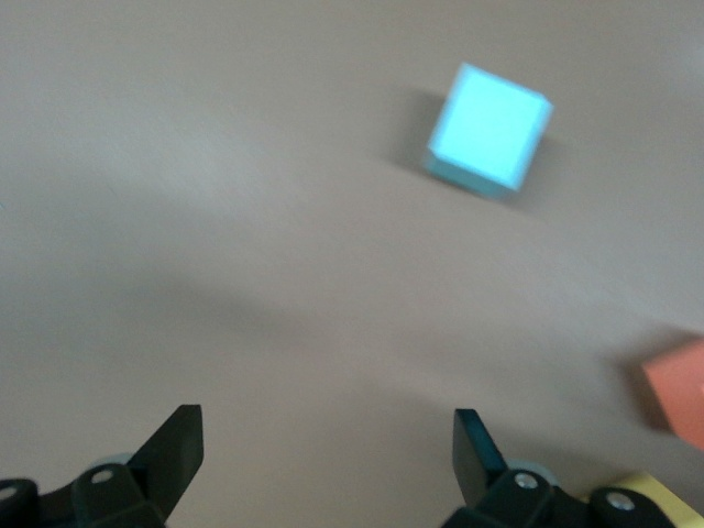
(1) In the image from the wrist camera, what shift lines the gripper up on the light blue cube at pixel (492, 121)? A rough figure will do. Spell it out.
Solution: right by ten centimetres and up by fifteen centimetres
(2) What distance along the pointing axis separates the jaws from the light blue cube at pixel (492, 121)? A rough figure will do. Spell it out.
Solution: thirteen centimetres
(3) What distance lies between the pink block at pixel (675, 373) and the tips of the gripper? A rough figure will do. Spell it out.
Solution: thirty centimetres
